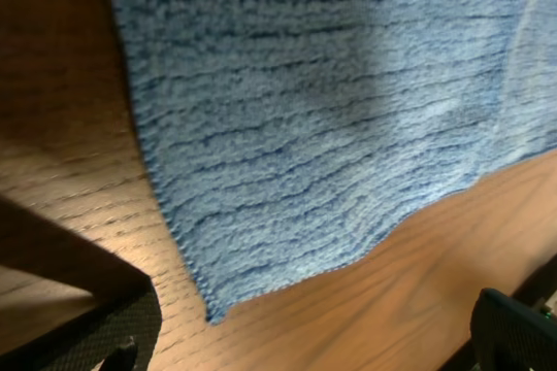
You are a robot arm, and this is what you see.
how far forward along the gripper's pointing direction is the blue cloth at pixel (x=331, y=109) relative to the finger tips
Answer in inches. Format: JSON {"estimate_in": 1.5}
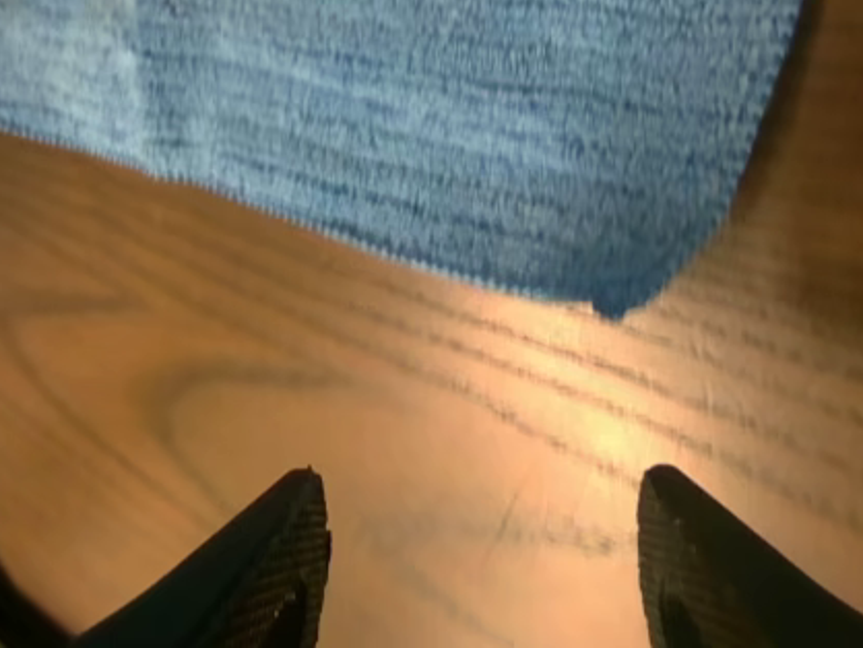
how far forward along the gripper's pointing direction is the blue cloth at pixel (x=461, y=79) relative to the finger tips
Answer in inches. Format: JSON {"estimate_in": 2.6}
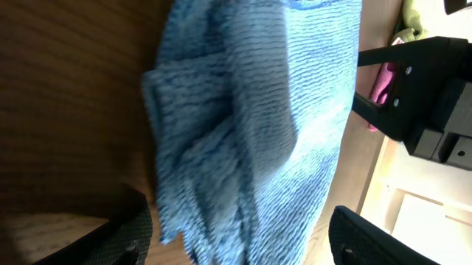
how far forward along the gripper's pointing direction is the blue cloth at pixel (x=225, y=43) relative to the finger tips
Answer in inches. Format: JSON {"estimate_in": 0.8}
